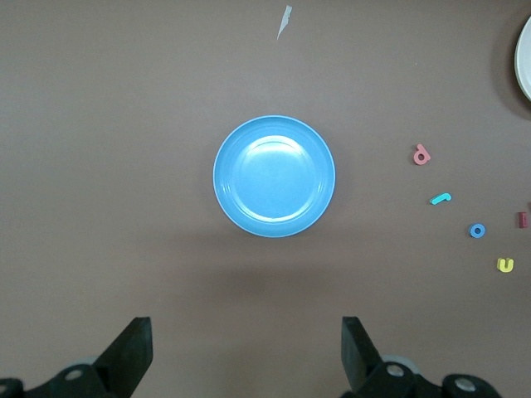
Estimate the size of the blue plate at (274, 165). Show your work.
Actual size ≈ 19.7 cm
Opposite edges: (274, 115), (274, 236)
Apparent size = 236 - 115 = 121 px
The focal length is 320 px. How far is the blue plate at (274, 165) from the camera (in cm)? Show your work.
Distance from the camera = focal length × actual size / apparent size = 320 × 19.7 / 121 = 52.1 cm
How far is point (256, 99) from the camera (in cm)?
53.0
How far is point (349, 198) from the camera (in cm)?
55.0
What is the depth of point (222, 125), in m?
0.535
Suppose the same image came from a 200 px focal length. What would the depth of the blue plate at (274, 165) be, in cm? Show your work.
Distance from the camera = focal length × actual size / apparent size = 200 × 19.7 / 121 = 32.6 cm
